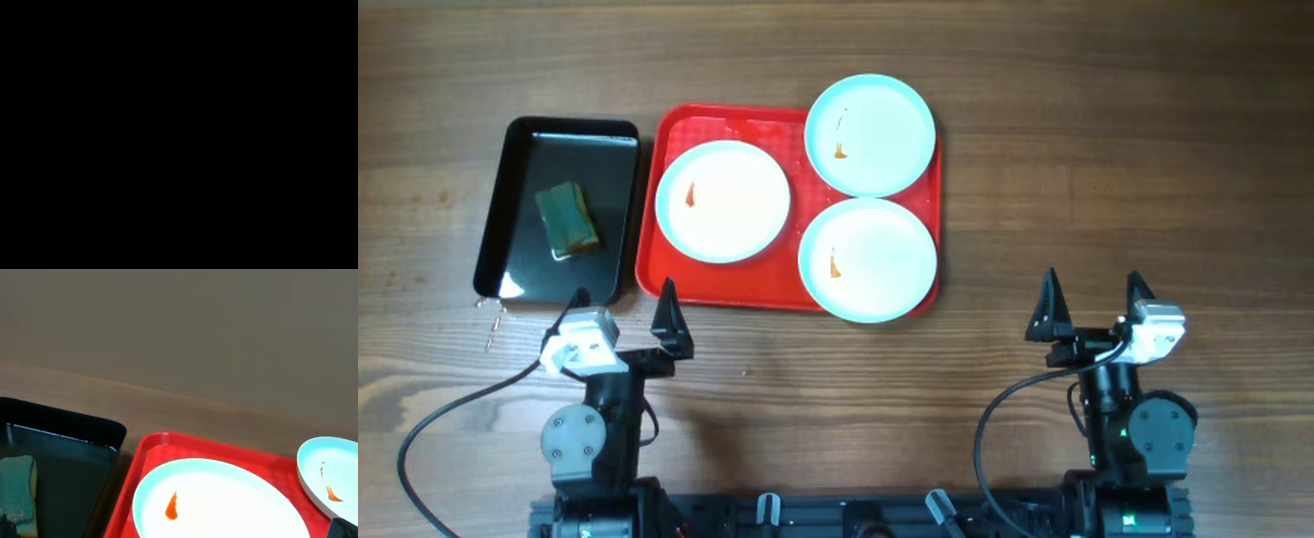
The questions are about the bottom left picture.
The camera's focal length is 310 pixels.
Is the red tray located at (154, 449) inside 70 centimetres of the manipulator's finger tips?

yes

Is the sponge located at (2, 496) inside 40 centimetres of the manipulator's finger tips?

yes

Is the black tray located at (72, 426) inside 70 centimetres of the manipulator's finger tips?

yes

